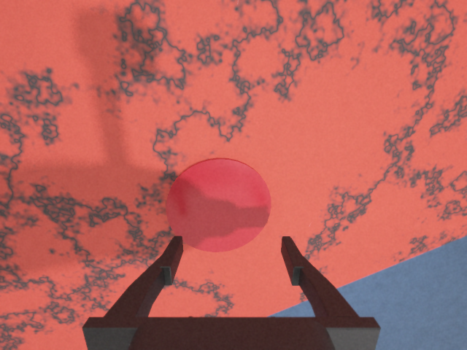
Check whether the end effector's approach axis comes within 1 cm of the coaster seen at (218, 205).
No.
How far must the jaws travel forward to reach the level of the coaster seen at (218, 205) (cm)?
2.7
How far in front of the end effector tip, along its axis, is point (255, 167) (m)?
0.033
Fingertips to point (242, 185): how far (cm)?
4.6
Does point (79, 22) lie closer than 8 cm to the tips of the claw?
No.
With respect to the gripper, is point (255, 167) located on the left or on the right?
right
